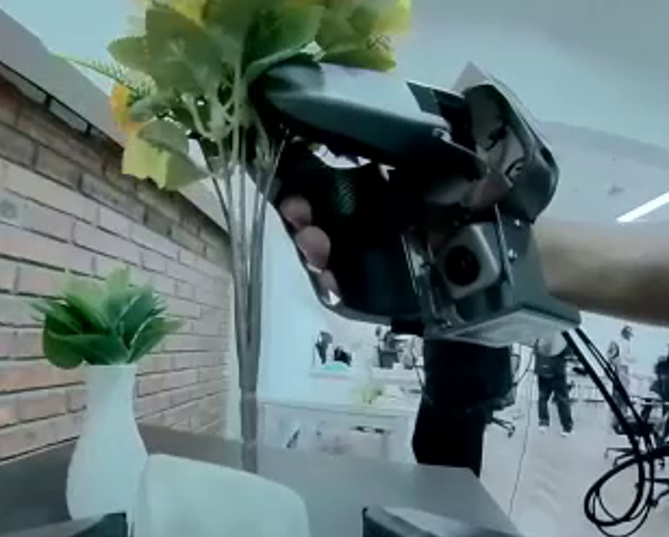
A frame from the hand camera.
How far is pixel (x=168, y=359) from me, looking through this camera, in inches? 34.6 inches
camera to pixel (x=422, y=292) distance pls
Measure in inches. 6.8 inches
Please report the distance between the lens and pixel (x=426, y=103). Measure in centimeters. 14.3 centimeters
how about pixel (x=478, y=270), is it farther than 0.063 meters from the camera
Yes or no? Yes
